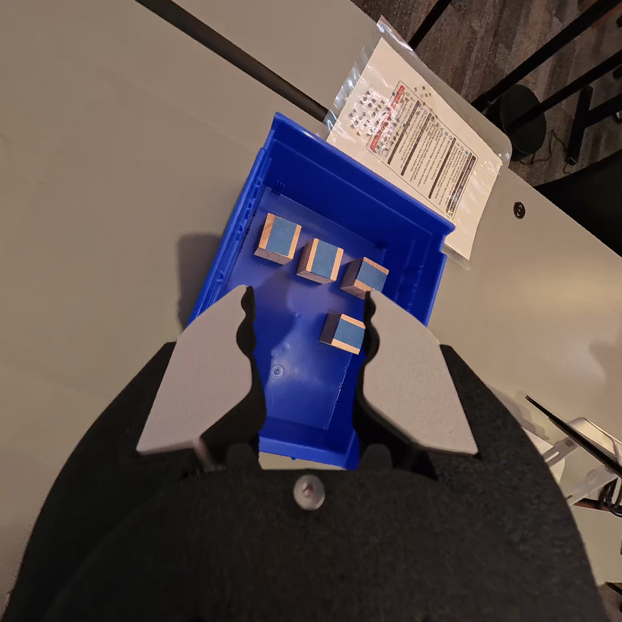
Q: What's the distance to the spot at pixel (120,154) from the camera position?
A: Somewhere near 265 mm.
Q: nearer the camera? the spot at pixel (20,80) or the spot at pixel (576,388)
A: The spot at pixel (20,80) is nearer the lens.
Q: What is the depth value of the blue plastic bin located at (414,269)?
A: 311 mm, roughly.
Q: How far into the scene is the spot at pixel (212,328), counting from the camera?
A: 95 mm from the camera.
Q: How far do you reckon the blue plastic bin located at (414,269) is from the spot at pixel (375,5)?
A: Roughly 1630 mm.
